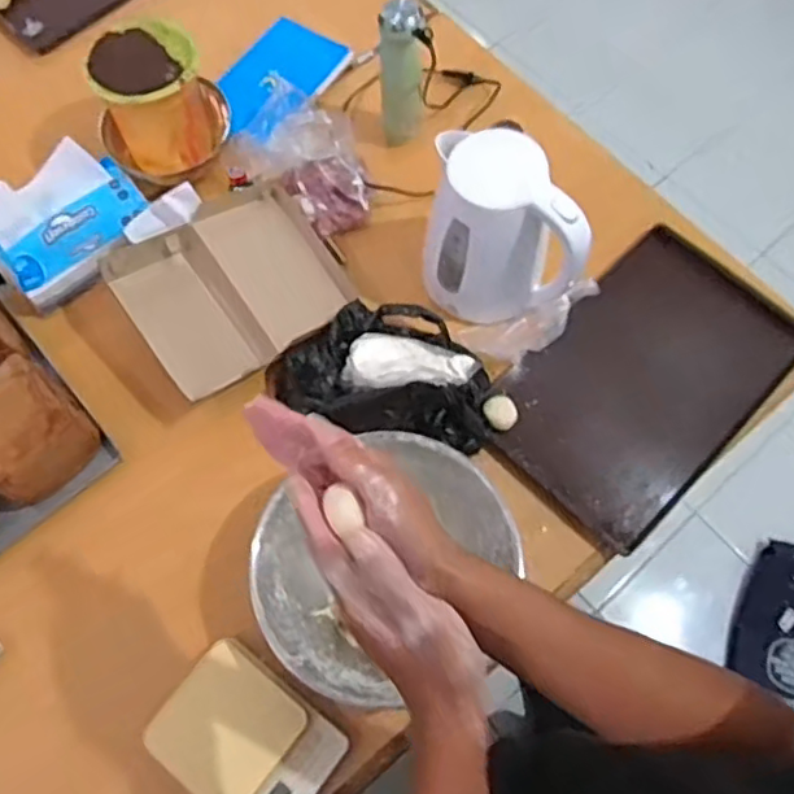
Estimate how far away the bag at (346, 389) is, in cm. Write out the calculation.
Edge pixels: (265, 384), (490, 427)
Actual size ≈ 26.9 cm
Size in the image = sqrt((490 - 265)^2 + (427 - 384)^2) = 229 px
Focal length ≈ 760 px
Depth = focal length * actual size / size in the image = 760 * 26.9 / 229 = 89.3 cm
